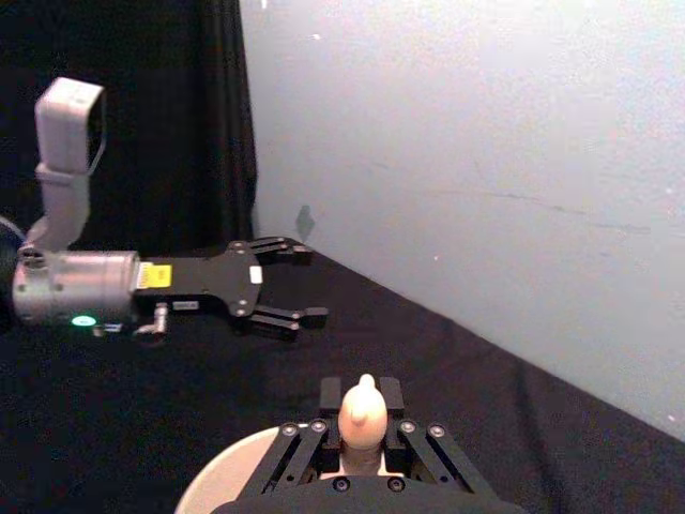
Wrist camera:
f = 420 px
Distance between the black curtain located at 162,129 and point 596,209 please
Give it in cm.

80.4 centimetres

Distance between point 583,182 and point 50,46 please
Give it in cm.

86.1 centimetres

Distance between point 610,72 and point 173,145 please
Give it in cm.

79.5 centimetres

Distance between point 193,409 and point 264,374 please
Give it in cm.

8.2 centimetres

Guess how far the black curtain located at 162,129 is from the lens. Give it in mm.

868 millimetres

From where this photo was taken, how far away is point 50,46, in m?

0.730 metres

